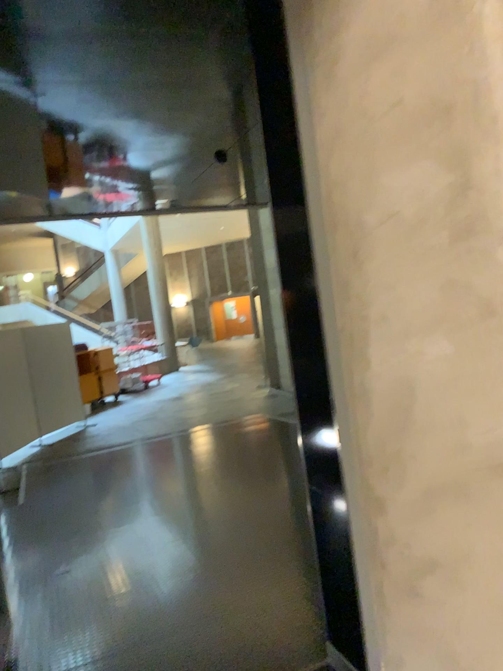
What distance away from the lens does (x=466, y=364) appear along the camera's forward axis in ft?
4.79

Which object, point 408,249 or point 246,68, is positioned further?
point 246,68

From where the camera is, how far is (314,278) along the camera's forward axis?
6.15 feet

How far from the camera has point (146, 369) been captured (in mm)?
2066

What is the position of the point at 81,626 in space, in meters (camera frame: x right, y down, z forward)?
(-0.87, 1.49, 2.85)

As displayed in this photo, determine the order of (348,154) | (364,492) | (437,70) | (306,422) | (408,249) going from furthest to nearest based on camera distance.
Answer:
1. (306,422)
2. (364,492)
3. (348,154)
4. (408,249)
5. (437,70)

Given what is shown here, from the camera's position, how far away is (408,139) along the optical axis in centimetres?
150

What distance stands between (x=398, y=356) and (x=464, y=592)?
68 cm

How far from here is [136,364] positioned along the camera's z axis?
6.77ft

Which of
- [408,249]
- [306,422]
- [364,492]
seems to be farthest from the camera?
[306,422]

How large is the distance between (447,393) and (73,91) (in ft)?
7.04

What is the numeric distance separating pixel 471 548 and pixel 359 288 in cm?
80

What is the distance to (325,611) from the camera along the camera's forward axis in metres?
2.29

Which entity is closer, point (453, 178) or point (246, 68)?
point (453, 178)

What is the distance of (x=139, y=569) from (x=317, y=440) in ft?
5.93

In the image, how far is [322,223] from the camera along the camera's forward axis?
1.79 meters

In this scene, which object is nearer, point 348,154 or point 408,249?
point 408,249

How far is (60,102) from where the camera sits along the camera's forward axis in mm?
2643

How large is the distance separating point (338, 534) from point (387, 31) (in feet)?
5.22

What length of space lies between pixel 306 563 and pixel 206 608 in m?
0.61

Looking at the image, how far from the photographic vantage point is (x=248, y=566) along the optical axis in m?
3.10

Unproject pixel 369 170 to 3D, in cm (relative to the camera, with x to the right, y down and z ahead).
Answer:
(34, -47, 162)

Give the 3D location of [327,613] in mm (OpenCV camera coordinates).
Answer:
(298, 1113, 2223)
